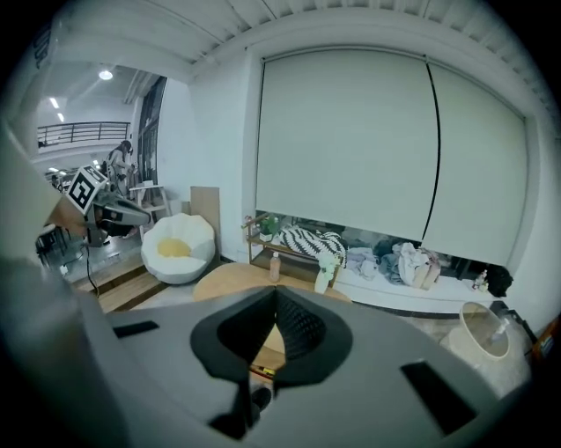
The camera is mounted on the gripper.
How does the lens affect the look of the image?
The wide fisheye lens bends straight lines and leaves the corners dark.

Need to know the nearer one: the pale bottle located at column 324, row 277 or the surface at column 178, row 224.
Looks like the pale bottle located at column 324, row 277.

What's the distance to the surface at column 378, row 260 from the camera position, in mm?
The camera is 1131 mm from the surface at column 378, row 260.

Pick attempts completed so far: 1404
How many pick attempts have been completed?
1404 pick attempts

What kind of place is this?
It is an indoor room with white walls, a large window with blinds, and an open work area off to the left.

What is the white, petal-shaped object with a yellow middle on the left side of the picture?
It is a padded seat or cushion shaped like a flower.

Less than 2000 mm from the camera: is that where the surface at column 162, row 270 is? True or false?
True.

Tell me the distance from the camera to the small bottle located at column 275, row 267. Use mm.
I'd say 817 mm.

